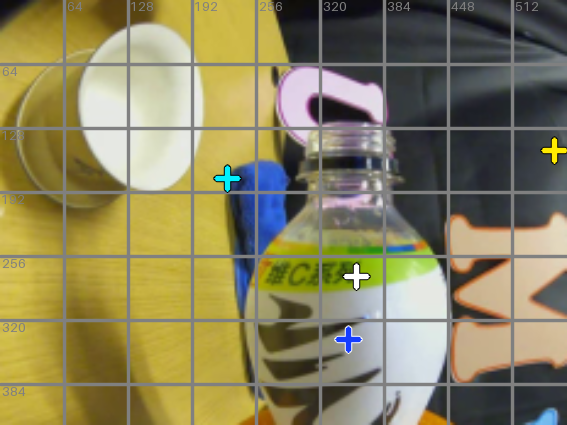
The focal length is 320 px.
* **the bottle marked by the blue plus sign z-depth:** 6.3 centimeters
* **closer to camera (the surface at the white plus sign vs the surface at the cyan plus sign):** the surface at the white plus sign
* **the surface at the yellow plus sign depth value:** 53.9 centimeters
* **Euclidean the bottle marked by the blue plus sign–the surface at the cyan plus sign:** 35.0 centimeters
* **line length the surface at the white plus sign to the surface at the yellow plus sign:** 82.4 centimeters
